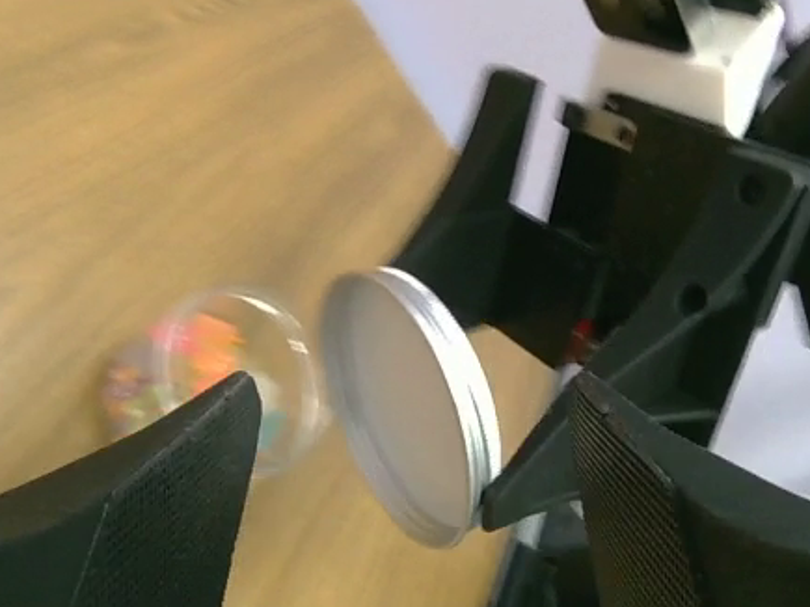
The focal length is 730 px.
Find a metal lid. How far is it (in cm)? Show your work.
Position in the image: (412, 401)
Edge pixels: (358, 274), (468, 529)
Size in pixels = √((468 − 358)² + (529 − 274)²) = 278 px
Real size ≈ 7.4 cm
Depth = focal length × real size / size in pixels = 730 × 7.4 / 278 = 19.4 cm
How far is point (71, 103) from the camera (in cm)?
35.7
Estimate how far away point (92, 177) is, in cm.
35.1
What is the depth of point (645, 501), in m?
0.100
